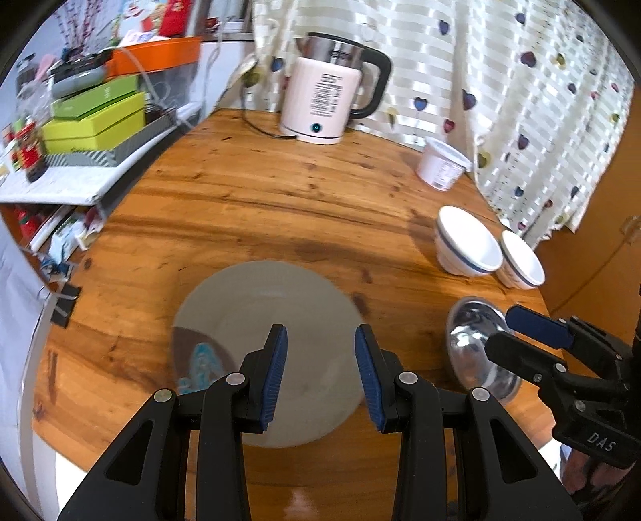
**Question:** From this vantage point, how far off is the spot at 312,293? Answer in cm. Answer in JSON.
**Answer:** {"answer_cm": 20.9}

**Question:** From where the camera sits, does the spot at 403,187 lie nearer than the spot at 319,316? Answer in JSON.
**Answer:** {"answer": false}

**Question:** How far away from the viewer does the spot at 445,396 sit? Answer in cm. Answer in JSON.
**Answer:** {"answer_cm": 6.9}

**Question:** How far does the camera sit from the spot at 348,469? Answer in cm. Answer in JSON.
**Answer:** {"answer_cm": 14.6}

**Question:** Distance of the spot at 123,180 from the lens? Answer in cm. Answer in JSON.
**Answer:** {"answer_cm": 33.1}

